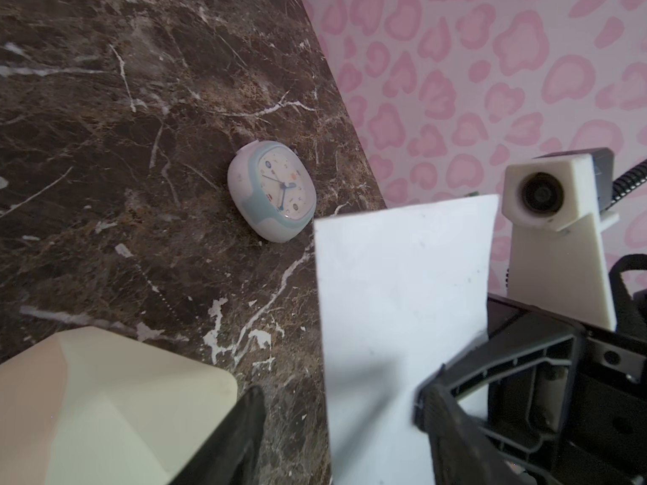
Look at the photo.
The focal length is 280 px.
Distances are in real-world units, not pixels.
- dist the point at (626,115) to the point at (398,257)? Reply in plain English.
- Measured point to point, the point at (626,115) and the point at (398,257) are 59.8 centimetres apart.
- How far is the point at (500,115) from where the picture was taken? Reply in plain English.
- From the lens, the point at (500,115) is about 50.0 centimetres away.
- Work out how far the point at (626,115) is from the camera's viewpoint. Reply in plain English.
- The depth of the point at (626,115) is 41.7 centimetres.
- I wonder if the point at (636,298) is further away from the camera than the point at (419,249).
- yep
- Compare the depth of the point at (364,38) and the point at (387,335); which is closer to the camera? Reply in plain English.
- Comparing the point at (364,38) with the point at (387,335), the nearer to the camera is the point at (387,335).
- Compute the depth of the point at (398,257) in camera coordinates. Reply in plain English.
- Looking through the camera, the point at (398,257) is about 9.1 centimetres away.
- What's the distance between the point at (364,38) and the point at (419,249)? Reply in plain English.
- The actual distance between the point at (364,38) and the point at (419,249) is close to 62.0 centimetres.
